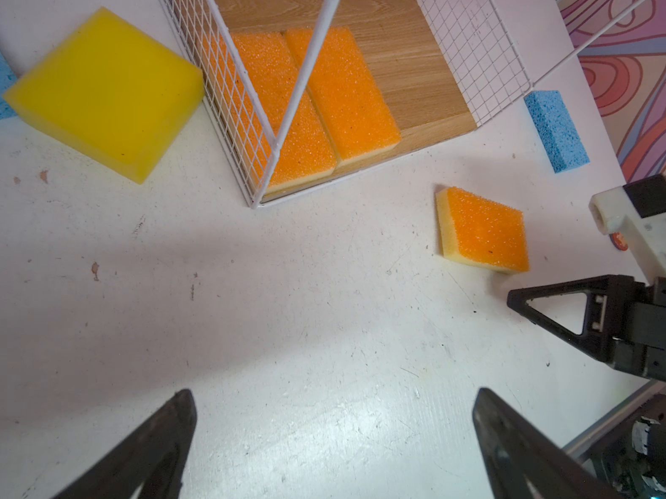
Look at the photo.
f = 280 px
The forward distance from the fingertips along the approach axis to the orange rectangular foam sponge seen at column 481, row 225 is 214 millimetres.
The forward distance from the fingertips along the approach axis to the yellow sponge seen at column 113, row 93 is 141 millimetres.
The sideways and vertical offset from the gripper's axis to the yellow sponge seen at column 113, row 93 is 137 millimetres left and 88 millimetres up.
Aligning the TCP with the orange rectangular foam sponge seen at column 481, row 225 requires a shift to the right.
